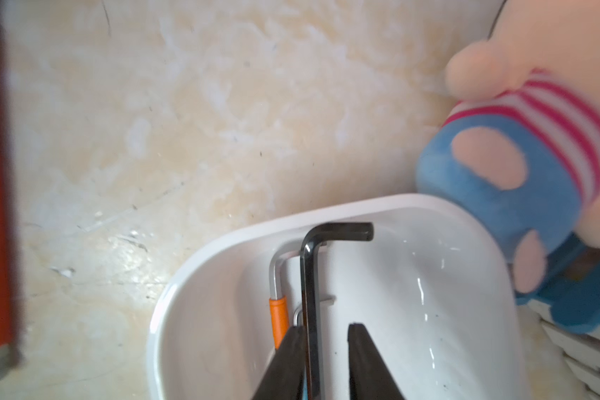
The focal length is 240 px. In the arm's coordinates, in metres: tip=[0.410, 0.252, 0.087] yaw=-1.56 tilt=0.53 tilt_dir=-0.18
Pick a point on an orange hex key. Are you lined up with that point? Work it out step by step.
Orange hex key: pixel (278, 316)
Going straight down, the gripper lands at: (318, 297)
Error right in the picture ≈ -0.026 m
Error up in the picture ≈ -0.008 m
Picture right, in the arm's axes = (cos(yaw), sin(yaw)) = (cos(-1.56), sin(-1.56)) = (0.011, -1.000)
Picture up, in the arm's axes = (-sin(yaw), cos(yaw)) = (1.000, 0.011)
Move = error right × picture right + error up × picture up = -0.026 × (0.011, -1.000) + (-0.008) × (1.000, 0.011) = (-0.008, 0.026) m
Goal = tip + move = (0.410, 0.252) + (-0.008, 0.026) = (0.402, 0.278) m
Length of the move = √((-0.008)² + 0.026²) = 0.027 m
Lined up (within 0.02 m)? 0.027 ≥ 0.02, so no
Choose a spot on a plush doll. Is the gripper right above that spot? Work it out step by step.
Plush doll: pixel (515, 164)
Going straight down, the gripper lands at: (318, 297)
Error right in the picture ≈ 0.079 m
Error up in the picture ≈ 0.070 m
Picture right, in the arm's axes = (cos(yaw), sin(yaw)) = (cos(-1.56), sin(-1.56)) = (0.011, -1.000)
Picture up, in the arm's axes = (-sin(yaw), cos(yaw)) = (1.000, 0.011)
Move = error right × picture right + error up × picture up = 0.079 × (0.011, -1.000) + 0.070 × (1.000, 0.011) = (0.071, -0.078) m
Goal = tip + move = (0.410, 0.252) + (0.071, -0.078) = (0.481, 0.174) m
Length of the move = √(0.071² + (-0.078)²) = 0.105 m
Lined up (within 0.02 m)? 0.105 ≥ 0.02, so no
